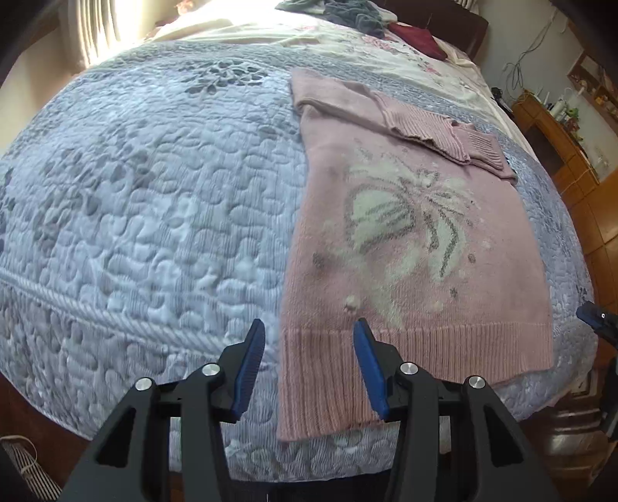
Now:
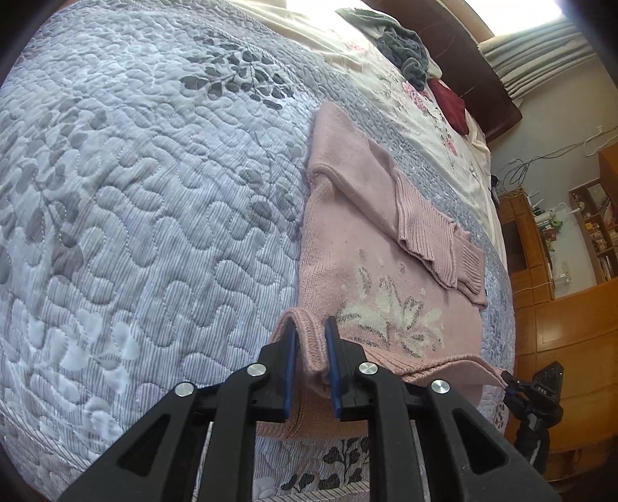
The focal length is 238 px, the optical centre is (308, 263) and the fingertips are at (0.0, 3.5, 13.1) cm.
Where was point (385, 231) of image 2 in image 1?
[377, 130]
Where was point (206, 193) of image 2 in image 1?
[227, 130]
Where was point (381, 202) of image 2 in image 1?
[365, 112]
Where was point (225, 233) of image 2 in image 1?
[246, 143]
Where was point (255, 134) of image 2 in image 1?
[249, 101]
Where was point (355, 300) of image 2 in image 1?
[359, 163]
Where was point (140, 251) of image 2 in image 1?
[193, 162]
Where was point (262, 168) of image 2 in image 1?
[260, 113]
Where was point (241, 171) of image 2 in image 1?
[247, 117]
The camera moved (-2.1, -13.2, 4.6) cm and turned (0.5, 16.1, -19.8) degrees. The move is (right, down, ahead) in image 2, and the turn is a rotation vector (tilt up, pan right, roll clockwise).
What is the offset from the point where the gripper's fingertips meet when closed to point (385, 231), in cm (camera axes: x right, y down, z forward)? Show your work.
Match in image 1: (377, 130)
Lens distortion: too large to triangulate
Depth ≈ 30.2 cm
Right of the camera ≈ 10.1 cm
Down from the camera ≈ -4.1 cm
From the fingertips = (right, down, depth) - fingertips = (10.1, -4.1, 30.2) - (0.0, 3.5, 13.1) = (10.1, -7.6, 17.1) cm
Between the fingers? no
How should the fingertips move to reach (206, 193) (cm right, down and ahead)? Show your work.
Match in image 1: (227, 130)
Lens distortion: too large to triangulate
Depth ≈ 15.9 cm
Right of the camera ≈ -7.6 cm
Down from the camera ≈ -5.1 cm
From the fingertips = (right, down, depth) - fingertips = (-7.6, -5.1, 15.9) - (0.0, 3.5, 13.1) = (-7.6, -8.6, 2.8) cm
Between the fingers? no
